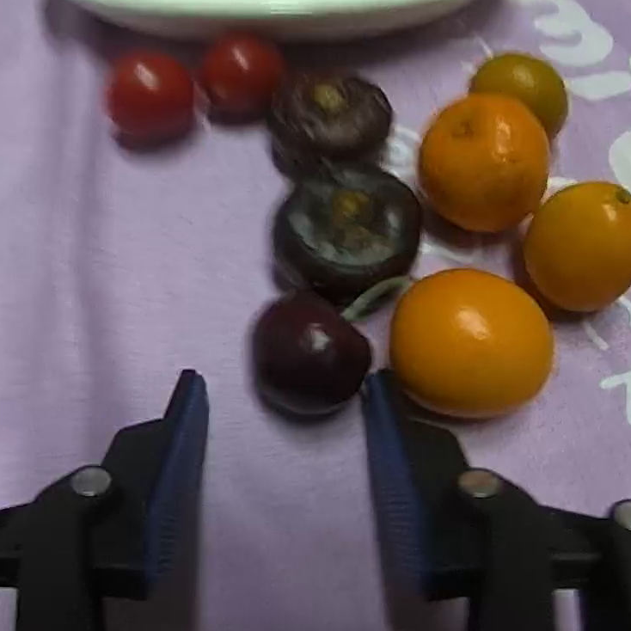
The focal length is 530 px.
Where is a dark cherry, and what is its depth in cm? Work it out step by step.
Position in the image: (309, 354)
Edge pixels: (256, 319), (349, 401)
Size in the image = √((349 - 256)² + (401 - 319)²) = 124 px
Actual size ≈ 2.8 cm
Depth = focal length × actual size / size in the image = 530 × 2.8 / 124 = 12.0 cm
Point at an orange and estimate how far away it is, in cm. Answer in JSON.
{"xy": [470, 344], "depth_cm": 10.7}
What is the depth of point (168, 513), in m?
0.08
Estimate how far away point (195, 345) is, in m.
0.14
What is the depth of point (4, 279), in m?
0.15
